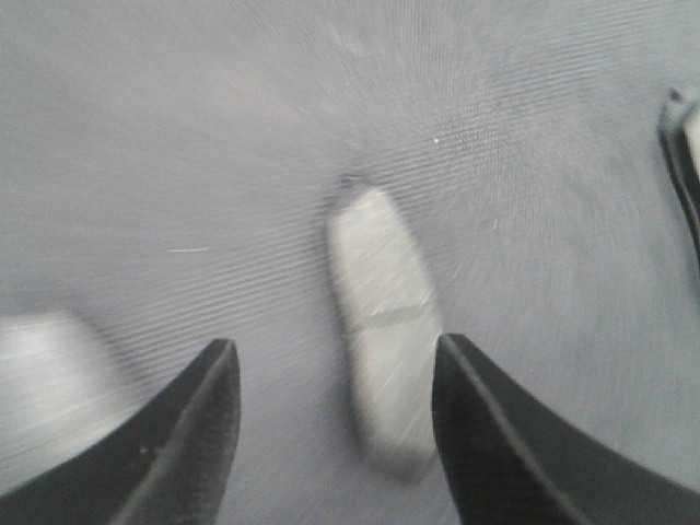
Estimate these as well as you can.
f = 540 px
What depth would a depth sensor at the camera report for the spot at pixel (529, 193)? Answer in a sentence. It's about 23.9 cm away.
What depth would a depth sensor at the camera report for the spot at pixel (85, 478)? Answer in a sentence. It's about 6.9 cm away.
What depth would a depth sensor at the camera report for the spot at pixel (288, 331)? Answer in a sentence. It's about 21.7 cm away.
